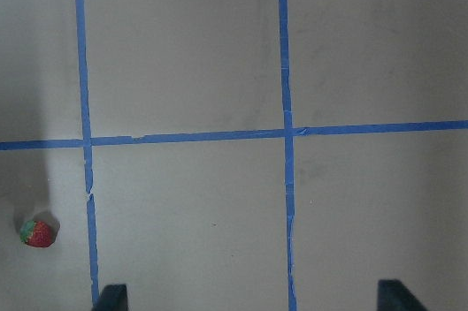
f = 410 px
**How far must the end effector move forward until its tips are level with the red strawberry? (in cm)**
30.6

**Left or right of the claw is the red strawberry?**
left

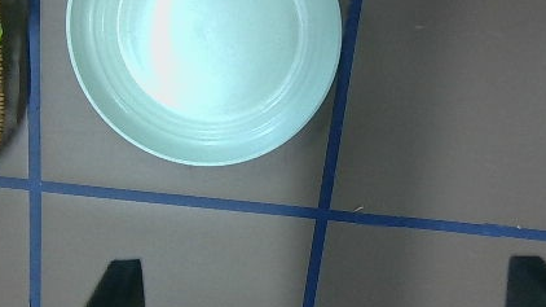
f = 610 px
**How far must the end effector move forward until its tips are level with the plate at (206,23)? (in cm)**
30.5

**Left or right of the claw is the plate?**
left

